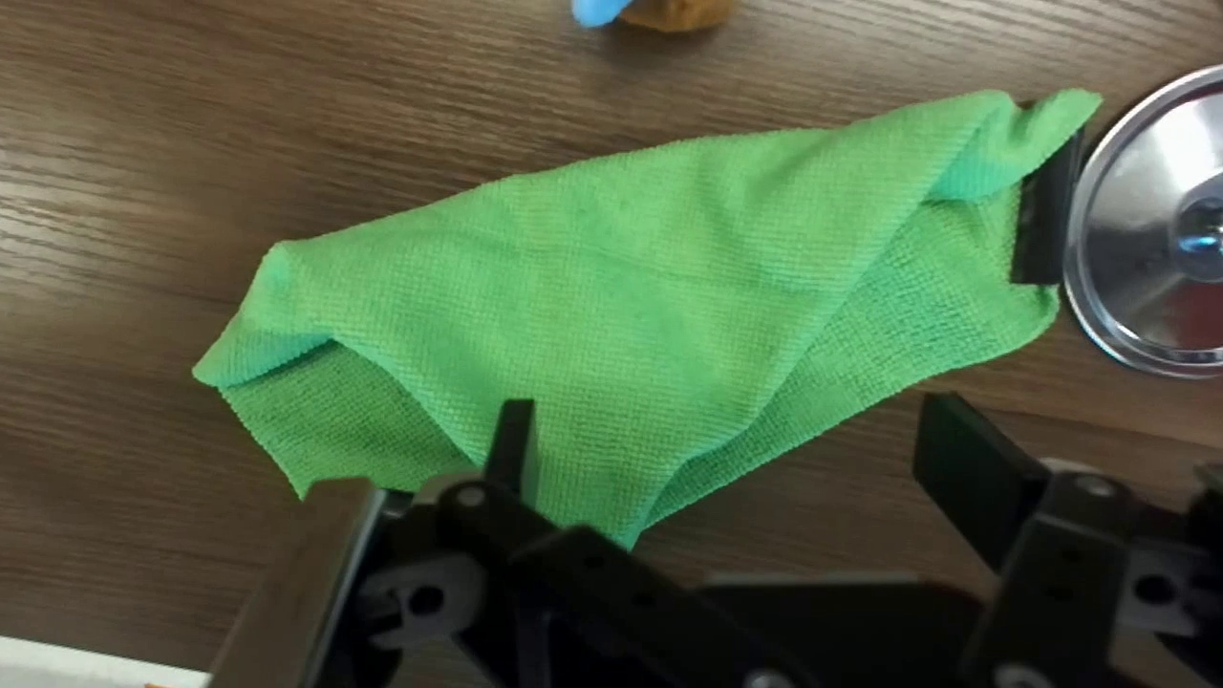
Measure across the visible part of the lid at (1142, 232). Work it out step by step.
Real size ~ 8.9 cm
Endpoints: (1142, 101), (1142, 370)
Size in pixels = 370 - 101 = 269 px
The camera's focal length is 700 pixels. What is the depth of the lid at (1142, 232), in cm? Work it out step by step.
Distance from the camera = focal length * real size / size in pixels = 700 * 8.9 / 269 = 23.2 cm
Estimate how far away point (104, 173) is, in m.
0.239
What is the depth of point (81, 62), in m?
0.230
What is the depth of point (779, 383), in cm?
22.5
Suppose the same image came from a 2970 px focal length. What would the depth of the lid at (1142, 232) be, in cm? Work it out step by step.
Distance from the camera = focal length * real size / size in pixels = 2970 * 8.9 / 269 = 98.3 cm
